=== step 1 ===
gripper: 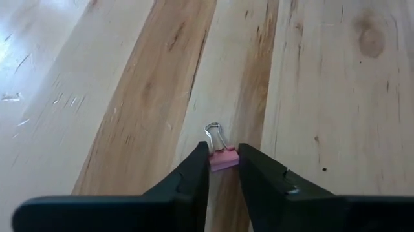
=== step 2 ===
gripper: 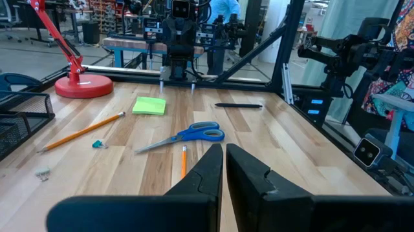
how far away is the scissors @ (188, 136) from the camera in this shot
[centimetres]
The scissors @ (188, 136) sits about 42.8 cm away.
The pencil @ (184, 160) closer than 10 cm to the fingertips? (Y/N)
N
